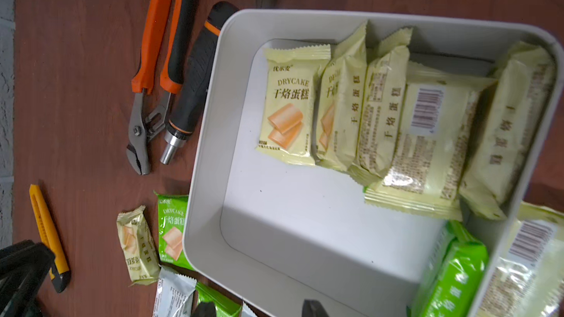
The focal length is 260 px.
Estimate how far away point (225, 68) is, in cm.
20.7
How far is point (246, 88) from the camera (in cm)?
24.1
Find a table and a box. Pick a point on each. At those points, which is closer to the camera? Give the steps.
Table: pixel (82, 62), depth: about 36.1 cm
Box: pixel (210, 166), depth: about 22.3 cm
Comparison: 22.3 < 36.1
Answer: box
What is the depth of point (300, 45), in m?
0.217
